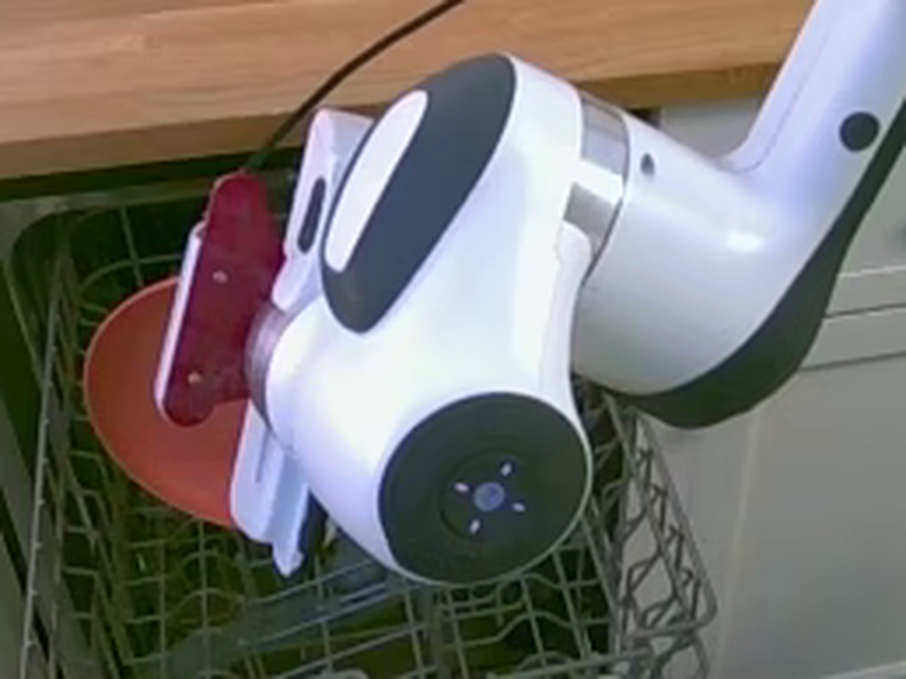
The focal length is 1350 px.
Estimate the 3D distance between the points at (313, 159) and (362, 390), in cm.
20.1
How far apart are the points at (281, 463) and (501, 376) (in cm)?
19.6
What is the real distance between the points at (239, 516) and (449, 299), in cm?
23.0
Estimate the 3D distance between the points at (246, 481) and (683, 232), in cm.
25.5
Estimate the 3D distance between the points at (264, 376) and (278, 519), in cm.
9.0
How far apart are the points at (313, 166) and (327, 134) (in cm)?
3.2
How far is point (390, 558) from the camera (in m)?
0.434
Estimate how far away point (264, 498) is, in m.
0.586
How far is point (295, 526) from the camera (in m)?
0.584
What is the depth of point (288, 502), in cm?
58.6
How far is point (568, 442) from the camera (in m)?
0.426
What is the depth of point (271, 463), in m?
0.585
